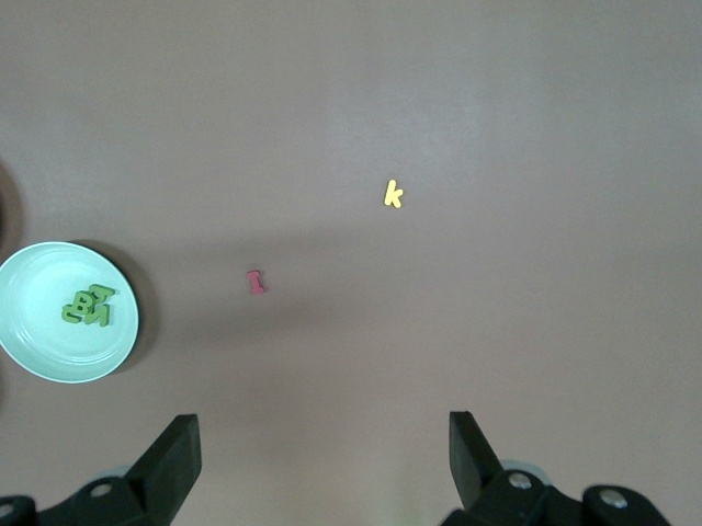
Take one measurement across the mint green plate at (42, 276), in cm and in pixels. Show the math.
True size ≈ 19.6 cm
Opposite edges: (69, 243), (69, 382)
Size in the image = 382 − 243 = 139 px
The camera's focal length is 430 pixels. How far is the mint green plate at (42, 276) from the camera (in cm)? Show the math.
Distance = focal length × true size ÷ size in the image = 430 × 19.6 ÷ 139 = 60.6 cm
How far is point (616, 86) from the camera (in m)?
0.542
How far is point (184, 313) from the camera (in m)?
0.595
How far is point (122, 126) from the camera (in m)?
0.547
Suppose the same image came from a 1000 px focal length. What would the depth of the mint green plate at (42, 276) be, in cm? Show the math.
Distance = focal length × true size ÷ size in the image = 1000 × 19.6 ÷ 139 = 141.0 cm
